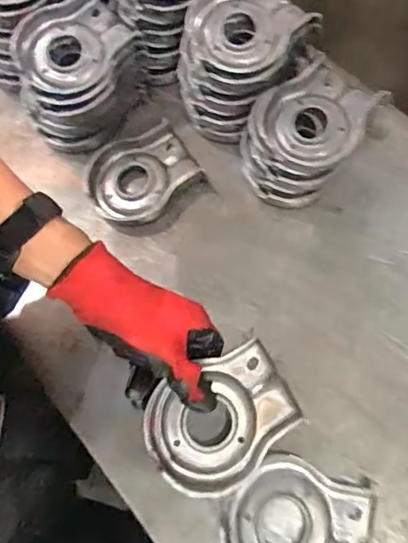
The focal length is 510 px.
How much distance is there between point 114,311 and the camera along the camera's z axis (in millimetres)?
406

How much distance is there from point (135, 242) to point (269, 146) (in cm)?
17.8

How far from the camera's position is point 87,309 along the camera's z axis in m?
0.409

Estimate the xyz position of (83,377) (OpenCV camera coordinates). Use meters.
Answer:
(-0.115, 0.098, 0.528)

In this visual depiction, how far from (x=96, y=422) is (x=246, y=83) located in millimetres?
361

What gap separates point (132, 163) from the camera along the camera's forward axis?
1.917ft

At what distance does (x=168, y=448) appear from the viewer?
45.0 cm

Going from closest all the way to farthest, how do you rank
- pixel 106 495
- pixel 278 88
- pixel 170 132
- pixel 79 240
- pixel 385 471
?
pixel 79 240, pixel 385 471, pixel 278 88, pixel 170 132, pixel 106 495

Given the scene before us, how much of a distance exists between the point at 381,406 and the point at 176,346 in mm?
213

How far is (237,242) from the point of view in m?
0.555

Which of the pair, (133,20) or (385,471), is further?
(133,20)

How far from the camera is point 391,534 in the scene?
457 millimetres

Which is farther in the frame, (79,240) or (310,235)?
(310,235)

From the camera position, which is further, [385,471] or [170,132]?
[170,132]

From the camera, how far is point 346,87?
1.687ft

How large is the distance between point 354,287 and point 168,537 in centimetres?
28.0

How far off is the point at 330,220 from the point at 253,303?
0.126 meters

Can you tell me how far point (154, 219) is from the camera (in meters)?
0.568

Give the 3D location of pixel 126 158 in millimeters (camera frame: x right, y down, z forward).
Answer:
(-89, -134, 589)

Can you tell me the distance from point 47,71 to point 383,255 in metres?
0.412

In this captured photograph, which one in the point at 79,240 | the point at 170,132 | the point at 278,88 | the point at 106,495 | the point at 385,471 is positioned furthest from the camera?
the point at 106,495

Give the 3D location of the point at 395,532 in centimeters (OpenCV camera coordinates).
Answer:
(16.4, 21.7, 45.7)

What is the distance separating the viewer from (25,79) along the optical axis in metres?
0.536
